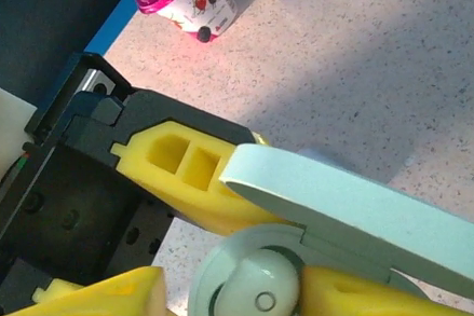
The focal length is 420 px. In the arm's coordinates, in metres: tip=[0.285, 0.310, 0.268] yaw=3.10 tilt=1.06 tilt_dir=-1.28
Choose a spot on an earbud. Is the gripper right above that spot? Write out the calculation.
Earbud: pixel (253, 300)
Spot straight below the gripper: (233, 288)
Error right in the image ≈ 0.004 m
Error up in the image ≈ -0.003 m
Image right, in the arm's axes = (cos(yaw), sin(yaw)) = (cos(3.10), sin(3.10)) = (-0.999, 0.042)
Image up, in the arm's axes = (-sin(yaw), cos(yaw)) = (-0.042, -0.999)
Move = error right * image right + error up * image up = 0.004 * (-0.999, 0.042) + (-0.003) * (-0.042, -0.999) = (-0.004, 0.003) m
Target = tip + move = (0.285, 0.310) + (-0.004, 0.003) = (0.281, 0.313) m
Length of the move = sqrt((-0.004)^2 + 0.003^2) = 0.005 m
Lined up (within 0.02 m)? 0.005 < 0.02, so yes
